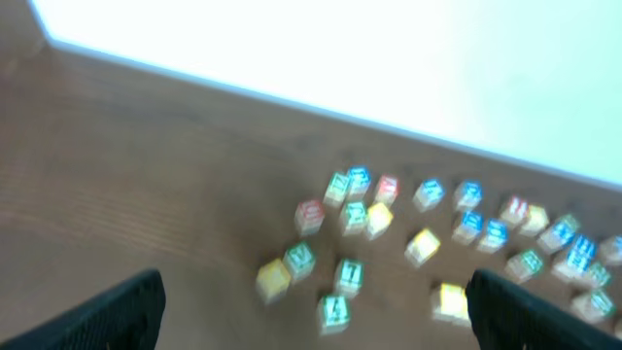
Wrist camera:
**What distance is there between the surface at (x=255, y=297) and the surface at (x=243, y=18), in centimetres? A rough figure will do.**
approx. 43 cm

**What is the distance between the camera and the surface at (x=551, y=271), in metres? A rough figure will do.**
approx. 0.50 m

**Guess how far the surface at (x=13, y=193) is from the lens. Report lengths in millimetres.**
approx. 413 mm

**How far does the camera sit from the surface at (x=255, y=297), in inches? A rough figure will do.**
approx. 16 in

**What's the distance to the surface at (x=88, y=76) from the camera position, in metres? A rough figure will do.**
approx. 0.56 m

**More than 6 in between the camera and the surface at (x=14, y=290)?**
yes

